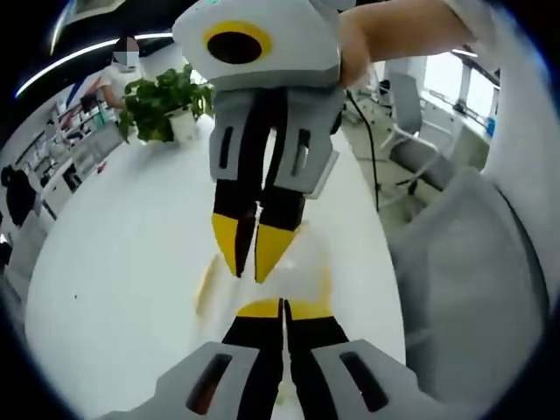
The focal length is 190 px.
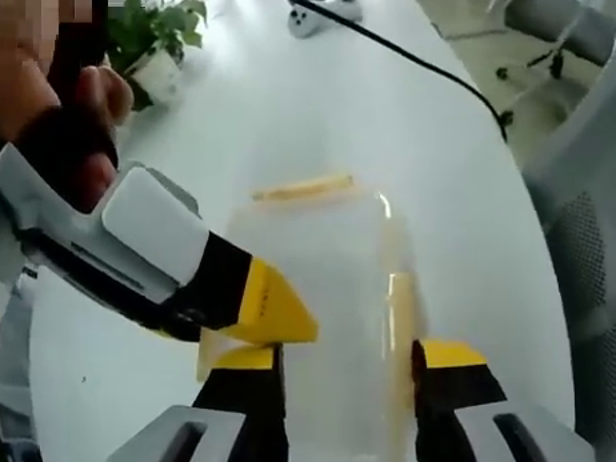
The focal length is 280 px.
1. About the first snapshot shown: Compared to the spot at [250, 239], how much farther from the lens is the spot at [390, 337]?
1.0 in.
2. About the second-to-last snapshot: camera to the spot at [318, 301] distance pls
8.0 in.
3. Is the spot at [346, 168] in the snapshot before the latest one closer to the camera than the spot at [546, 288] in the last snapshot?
No.
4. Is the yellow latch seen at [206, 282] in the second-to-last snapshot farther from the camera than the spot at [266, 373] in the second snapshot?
Yes.
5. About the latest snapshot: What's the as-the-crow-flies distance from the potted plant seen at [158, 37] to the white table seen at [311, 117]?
17.0 in.
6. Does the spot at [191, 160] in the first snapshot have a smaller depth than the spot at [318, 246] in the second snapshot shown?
No.
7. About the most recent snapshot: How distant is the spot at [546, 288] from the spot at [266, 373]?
7.3 in.
